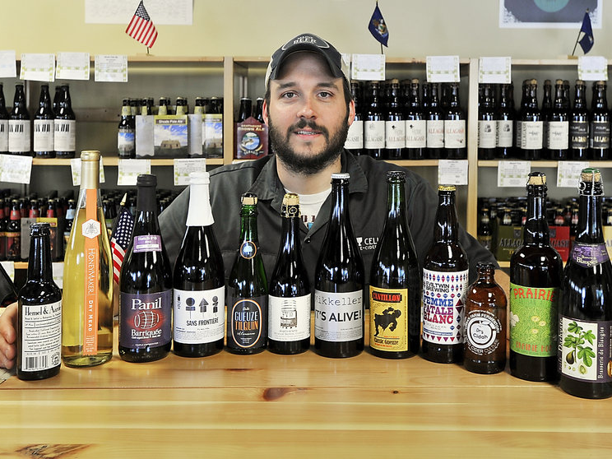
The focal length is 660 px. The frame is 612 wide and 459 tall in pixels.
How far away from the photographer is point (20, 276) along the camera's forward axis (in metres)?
2.97

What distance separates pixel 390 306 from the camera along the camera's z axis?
103cm

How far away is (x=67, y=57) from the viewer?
2.78 metres

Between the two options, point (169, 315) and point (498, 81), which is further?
point (498, 81)

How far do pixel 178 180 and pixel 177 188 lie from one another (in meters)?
0.42

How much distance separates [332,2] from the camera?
3148mm

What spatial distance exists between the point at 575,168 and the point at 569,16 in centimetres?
82

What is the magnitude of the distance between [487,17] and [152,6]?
1.59 meters

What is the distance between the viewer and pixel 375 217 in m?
1.81

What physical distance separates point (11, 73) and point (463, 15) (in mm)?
2044

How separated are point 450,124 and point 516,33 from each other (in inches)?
27.5

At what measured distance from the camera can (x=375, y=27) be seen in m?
2.88

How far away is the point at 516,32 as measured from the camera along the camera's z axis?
124 inches

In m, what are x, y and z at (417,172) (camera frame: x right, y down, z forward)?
(0.54, -0.28, 3.23)

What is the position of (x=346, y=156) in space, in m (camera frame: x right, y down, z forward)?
(0.12, -0.21, 1.93)

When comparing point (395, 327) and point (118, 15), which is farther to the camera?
point (118, 15)

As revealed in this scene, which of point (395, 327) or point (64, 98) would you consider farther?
point (64, 98)

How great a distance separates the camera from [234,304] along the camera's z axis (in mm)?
1052

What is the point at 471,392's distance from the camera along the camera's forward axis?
3.02 feet

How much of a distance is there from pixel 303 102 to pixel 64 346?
945 millimetres

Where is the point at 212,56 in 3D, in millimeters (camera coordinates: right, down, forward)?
(-403, -748, 2866)
